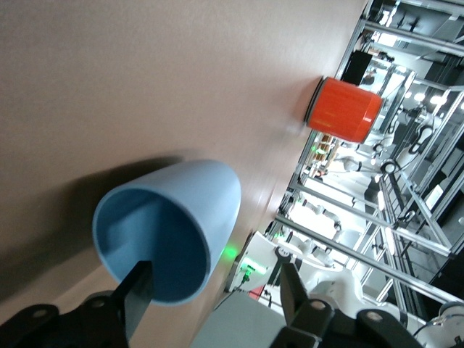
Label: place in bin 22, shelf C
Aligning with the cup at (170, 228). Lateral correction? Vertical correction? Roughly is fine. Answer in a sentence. Centering the claw on the cup at (170, 228) means moving it 39 mm to the left and 17 mm up.
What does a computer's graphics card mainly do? It processes and produces the images shown on the screen.
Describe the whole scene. A light blue cup and an orange-red cup are on a plain brownish tabletop, seen from a tilted camera. Black gripper fingers reach in from the bottom edge. Behind the table is a workspace with metal framing, white robot arms and bright lights.
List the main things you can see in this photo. Two cups, table, black gripper fingers, metal frames, robot arms
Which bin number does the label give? Bin 22
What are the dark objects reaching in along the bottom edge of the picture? They are the black fingers of a gripper.
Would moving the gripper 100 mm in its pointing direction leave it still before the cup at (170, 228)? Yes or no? no
